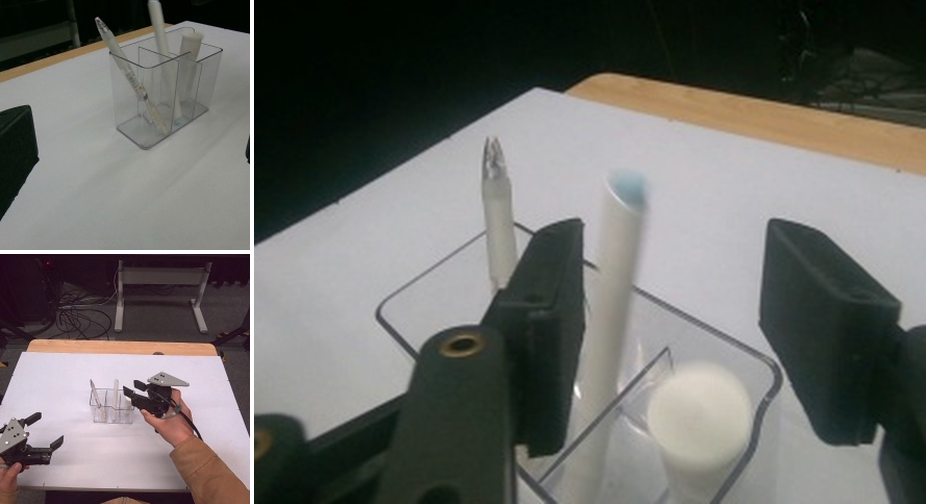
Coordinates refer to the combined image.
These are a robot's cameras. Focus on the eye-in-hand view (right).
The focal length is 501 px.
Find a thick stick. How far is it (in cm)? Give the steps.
Location: (697, 410)
Edge pixels: (679, 371), (728, 476)
Size in pixels = sqrt((728 - 679)^2 + (476 - 371)^2) = 116 px
True size: about 3.0 cm
Depth = focal length * true size / size in pixels = 501 * 3.0 / 116 = 13.0 cm
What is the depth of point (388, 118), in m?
0.696
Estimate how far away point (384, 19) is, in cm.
67.5
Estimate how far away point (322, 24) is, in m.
0.605
